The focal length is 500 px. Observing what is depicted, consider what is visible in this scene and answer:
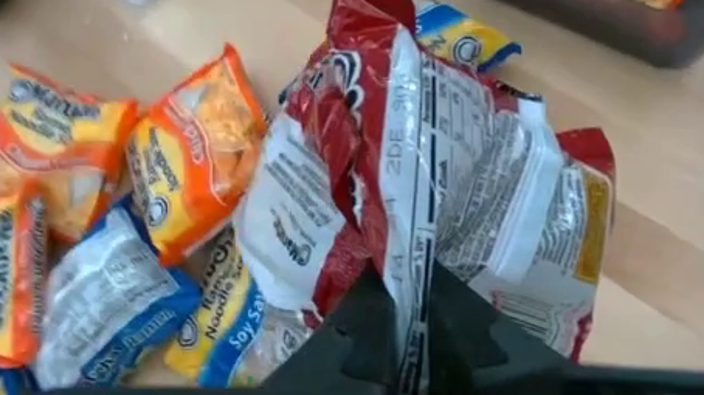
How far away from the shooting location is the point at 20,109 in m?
0.383

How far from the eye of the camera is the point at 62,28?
0.452 m

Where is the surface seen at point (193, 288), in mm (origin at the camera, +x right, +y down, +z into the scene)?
(-102, 59, 321)

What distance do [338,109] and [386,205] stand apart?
2.4cm

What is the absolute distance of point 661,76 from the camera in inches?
13.60

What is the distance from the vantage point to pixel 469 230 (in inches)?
4.37

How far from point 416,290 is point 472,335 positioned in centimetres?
1.9

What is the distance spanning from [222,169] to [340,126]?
241 mm

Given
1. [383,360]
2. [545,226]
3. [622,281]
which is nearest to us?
[383,360]

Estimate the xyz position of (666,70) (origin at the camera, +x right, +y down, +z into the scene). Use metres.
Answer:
(0.217, -0.088, 0.346)

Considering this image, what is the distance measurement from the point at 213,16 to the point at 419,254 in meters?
0.397

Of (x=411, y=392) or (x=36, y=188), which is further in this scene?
(x=36, y=188)

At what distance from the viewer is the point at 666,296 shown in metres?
0.307

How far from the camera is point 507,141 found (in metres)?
0.123

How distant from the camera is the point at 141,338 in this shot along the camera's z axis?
0.318m

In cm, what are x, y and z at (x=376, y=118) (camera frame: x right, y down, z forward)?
(0.5, -1.5, 9.7)

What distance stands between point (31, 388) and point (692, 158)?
45.8cm

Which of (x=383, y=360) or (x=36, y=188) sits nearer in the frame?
(x=383, y=360)

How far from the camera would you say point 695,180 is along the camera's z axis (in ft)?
1.059

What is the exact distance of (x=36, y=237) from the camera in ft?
1.112

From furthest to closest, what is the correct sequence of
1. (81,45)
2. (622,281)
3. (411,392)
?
(81,45) > (622,281) > (411,392)

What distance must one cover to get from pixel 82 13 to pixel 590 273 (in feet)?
1.587
